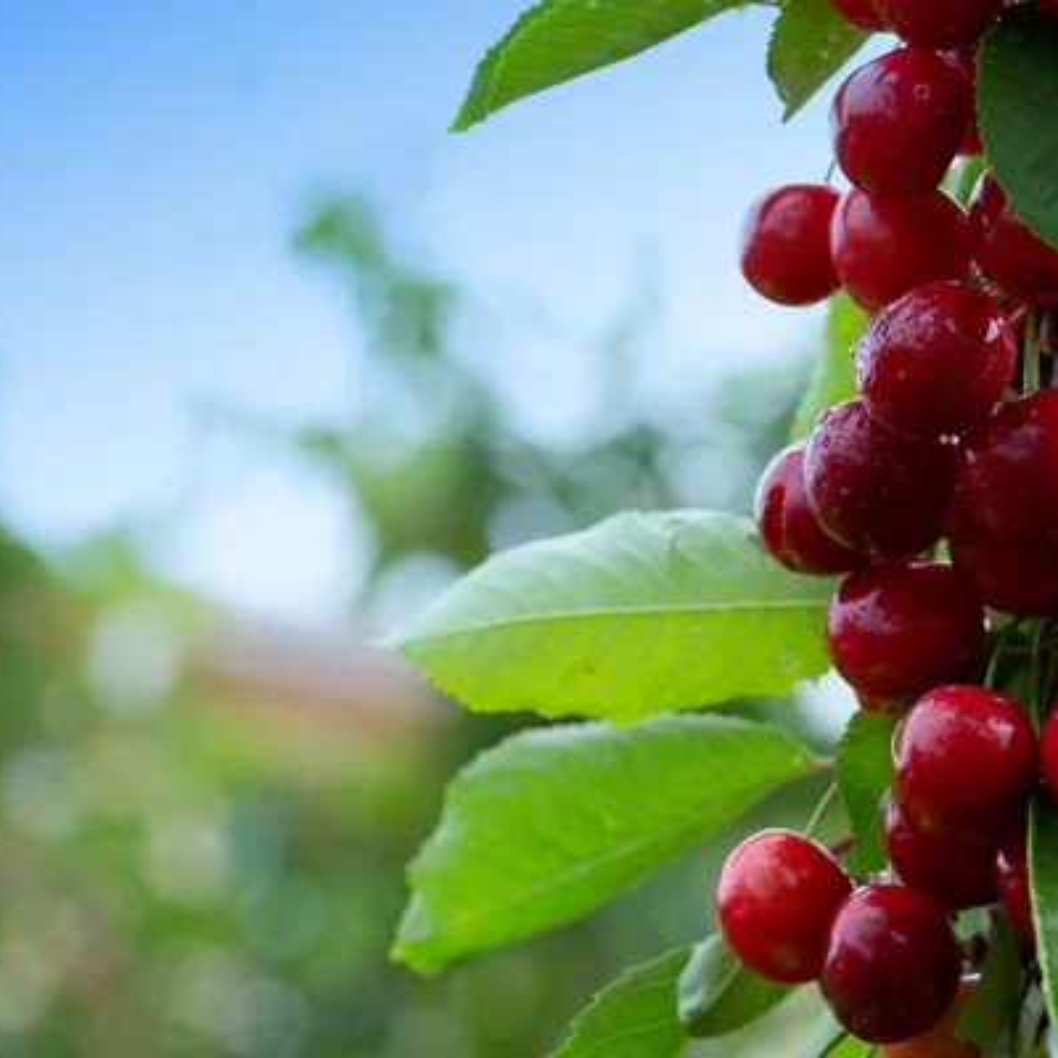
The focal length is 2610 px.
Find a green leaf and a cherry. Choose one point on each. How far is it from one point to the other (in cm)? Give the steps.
Green leaf: pixel (625, 622), depth: about 40.4 cm
Cherry: pixel (1038, 466), depth: about 31.1 cm
Gap in the image plane: about 5.6 cm
Depth gap = 40.4 - 31.1 = 9.3 cm
Distance = sqrt(gap in the image plane^2 + depth gap^2) = sqrt(5.6^2 + 9.3^2) = 10.9 cm
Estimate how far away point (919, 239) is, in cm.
33.1
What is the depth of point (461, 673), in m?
0.406
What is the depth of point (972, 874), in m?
0.328
